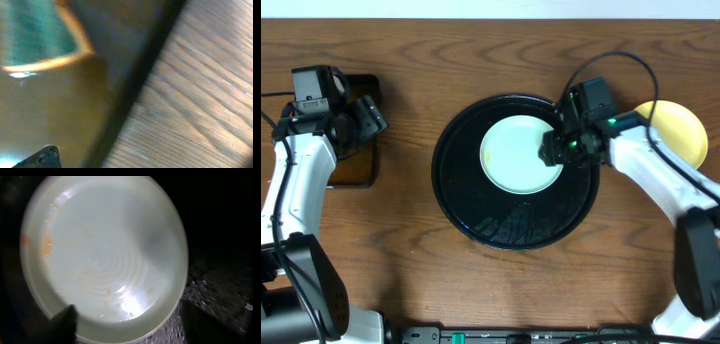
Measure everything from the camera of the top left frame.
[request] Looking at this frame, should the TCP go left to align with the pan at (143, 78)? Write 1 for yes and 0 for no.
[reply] 1
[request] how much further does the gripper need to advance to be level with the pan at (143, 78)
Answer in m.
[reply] Roughly 0.116 metres.
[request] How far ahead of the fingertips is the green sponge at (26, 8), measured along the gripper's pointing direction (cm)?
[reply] Roughly 9.0 centimetres.
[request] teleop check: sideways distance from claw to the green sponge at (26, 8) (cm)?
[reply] Left: 8.4 centimetres.
